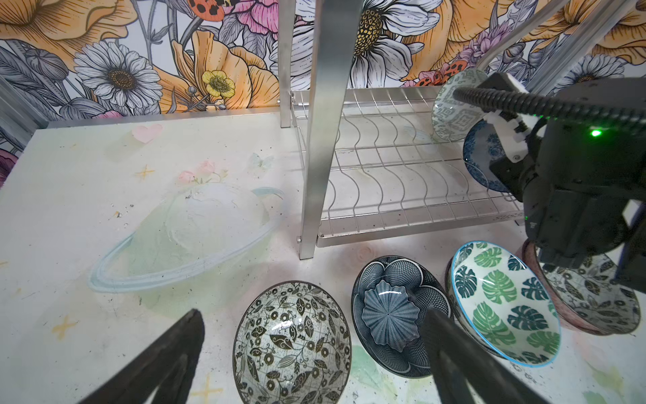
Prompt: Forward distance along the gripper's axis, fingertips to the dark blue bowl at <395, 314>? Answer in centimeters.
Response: 13.3

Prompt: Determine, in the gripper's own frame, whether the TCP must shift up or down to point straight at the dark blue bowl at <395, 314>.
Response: down

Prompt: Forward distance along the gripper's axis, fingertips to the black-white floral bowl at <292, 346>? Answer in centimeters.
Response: 10.5

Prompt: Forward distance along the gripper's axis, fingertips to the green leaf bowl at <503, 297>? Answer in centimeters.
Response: 14.2

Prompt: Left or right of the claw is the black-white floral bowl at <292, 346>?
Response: left

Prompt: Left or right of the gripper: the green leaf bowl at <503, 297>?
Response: right

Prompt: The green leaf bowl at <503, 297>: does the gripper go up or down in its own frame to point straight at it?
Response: down

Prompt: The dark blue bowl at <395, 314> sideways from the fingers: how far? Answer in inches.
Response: right by 4.2

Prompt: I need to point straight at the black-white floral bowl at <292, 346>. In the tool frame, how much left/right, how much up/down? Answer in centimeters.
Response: left by 2.4, down by 18.5

